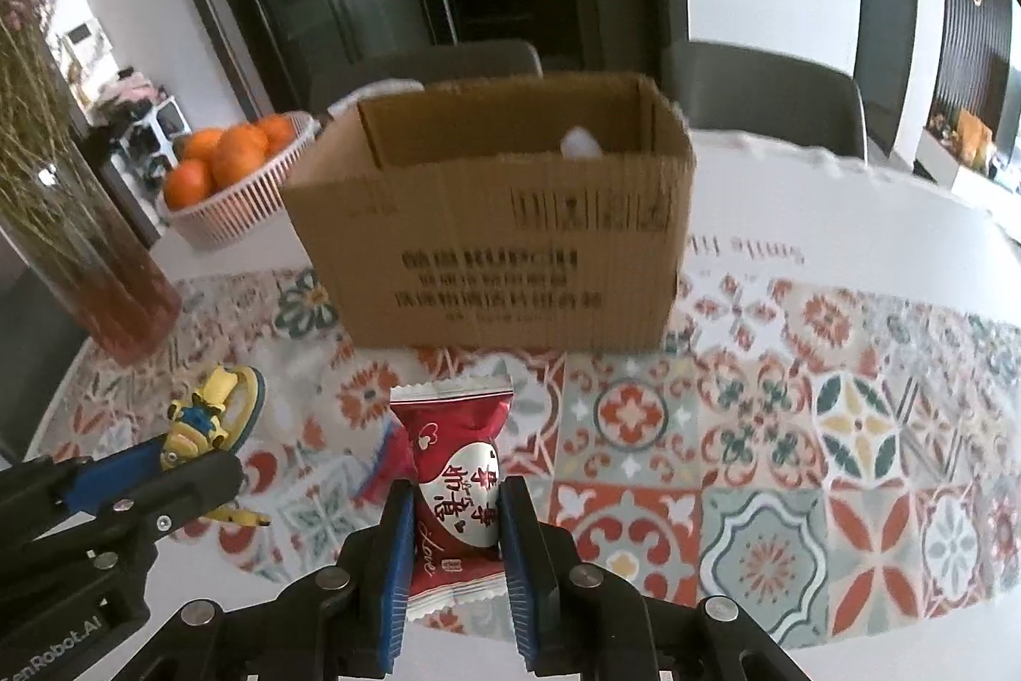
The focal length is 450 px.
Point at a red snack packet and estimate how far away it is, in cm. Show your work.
Pixel: (454, 420)
Edges: (450, 380), (468, 600)
Size in the image = sqrt((468 - 450)**2 + (600 - 380)**2) = 221 px
Physical size ~ 6.4 cm
Distance from the camera = focal length * physical size / size in the image = 450 * 6.4 / 221 = 13.0 cm
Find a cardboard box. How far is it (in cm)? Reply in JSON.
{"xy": [442, 216], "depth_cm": 23.3}
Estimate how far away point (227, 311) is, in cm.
43.5
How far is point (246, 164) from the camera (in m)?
0.45
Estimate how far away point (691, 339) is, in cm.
30.0
